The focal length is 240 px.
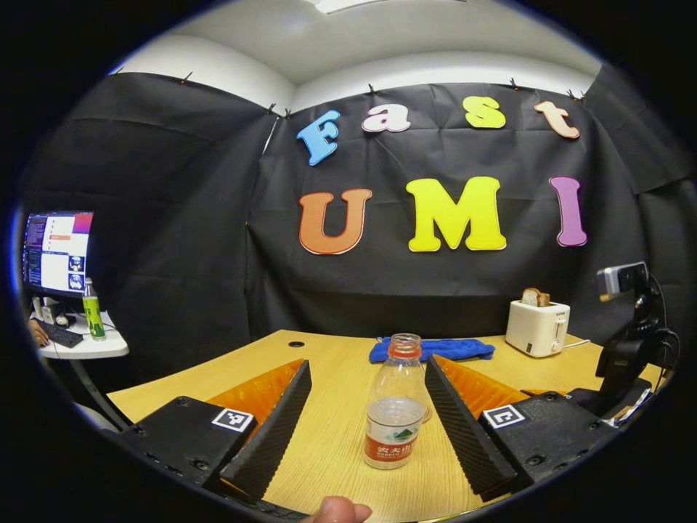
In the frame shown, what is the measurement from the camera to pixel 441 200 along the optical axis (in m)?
0.76

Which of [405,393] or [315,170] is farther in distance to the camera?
[315,170]

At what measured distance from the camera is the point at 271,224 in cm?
97.3

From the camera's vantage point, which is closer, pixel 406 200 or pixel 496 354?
pixel 496 354

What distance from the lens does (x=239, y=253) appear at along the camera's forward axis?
95.8 cm

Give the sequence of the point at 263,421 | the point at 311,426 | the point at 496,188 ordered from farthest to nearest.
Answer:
the point at 496,188 > the point at 311,426 > the point at 263,421

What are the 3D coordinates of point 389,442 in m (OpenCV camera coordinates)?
(0.037, 0.219, 0.173)

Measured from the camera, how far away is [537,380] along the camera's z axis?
0.31 metres

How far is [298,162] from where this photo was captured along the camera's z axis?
1.00m

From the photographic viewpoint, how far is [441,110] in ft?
2.61

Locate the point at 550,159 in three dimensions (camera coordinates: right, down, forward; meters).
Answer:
(0.815, -0.497, 0.591)

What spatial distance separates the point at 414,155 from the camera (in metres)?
0.82

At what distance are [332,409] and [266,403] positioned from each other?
351 millimetres

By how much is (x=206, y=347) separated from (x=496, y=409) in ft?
3.31

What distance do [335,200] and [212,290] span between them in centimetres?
65.7

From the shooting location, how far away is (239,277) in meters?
0.95

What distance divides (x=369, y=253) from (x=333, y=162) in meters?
0.51

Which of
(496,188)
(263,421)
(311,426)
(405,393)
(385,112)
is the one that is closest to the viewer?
(263,421)

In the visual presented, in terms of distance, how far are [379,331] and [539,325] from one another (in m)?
0.54

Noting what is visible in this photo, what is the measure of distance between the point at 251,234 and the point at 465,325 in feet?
3.20

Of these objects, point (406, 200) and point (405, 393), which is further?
point (406, 200)

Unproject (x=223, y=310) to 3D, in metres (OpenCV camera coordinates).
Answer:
(-0.531, 0.228, 0.862)

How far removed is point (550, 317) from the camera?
1.270 ft
